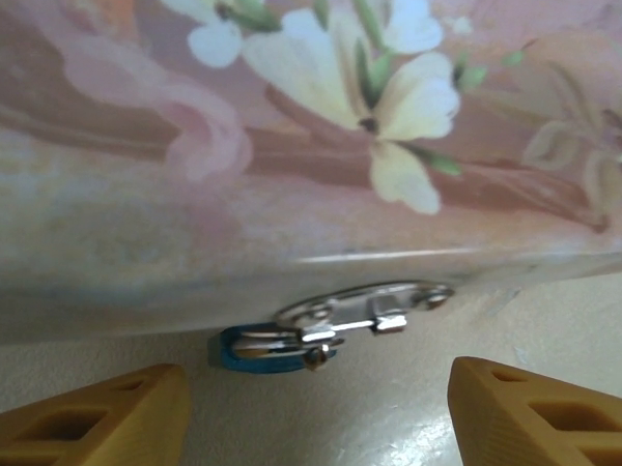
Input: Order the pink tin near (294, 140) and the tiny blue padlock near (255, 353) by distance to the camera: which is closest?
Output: In this photo, of the pink tin near (294, 140) and the tiny blue padlock near (255, 353), the one closer to the camera is the pink tin.
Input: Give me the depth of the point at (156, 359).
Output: From the lens, the point at (156, 359) is about 10.5 centimeters away.
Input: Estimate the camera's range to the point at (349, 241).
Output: From the viewpoint of this photo, the point at (349, 241) is 3.7 centimeters away.
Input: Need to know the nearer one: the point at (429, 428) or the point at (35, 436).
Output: Depth-wise, of the point at (429, 428) and the point at (35, 436), the nearer is the point at (35, 436).
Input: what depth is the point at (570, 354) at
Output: The point at (570, 354) sits 15.7 centimeters from the camera.
